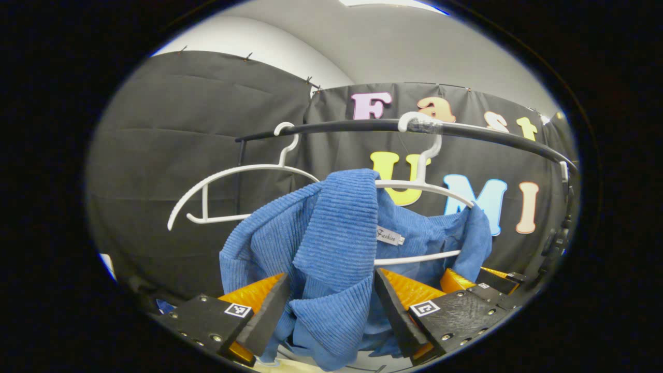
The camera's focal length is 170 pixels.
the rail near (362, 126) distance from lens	8.2in
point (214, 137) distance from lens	28.7in
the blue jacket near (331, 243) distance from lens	4.6in
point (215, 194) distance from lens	30.2in
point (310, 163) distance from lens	43.0in
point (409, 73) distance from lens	67.3in
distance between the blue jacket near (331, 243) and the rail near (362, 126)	6.9in
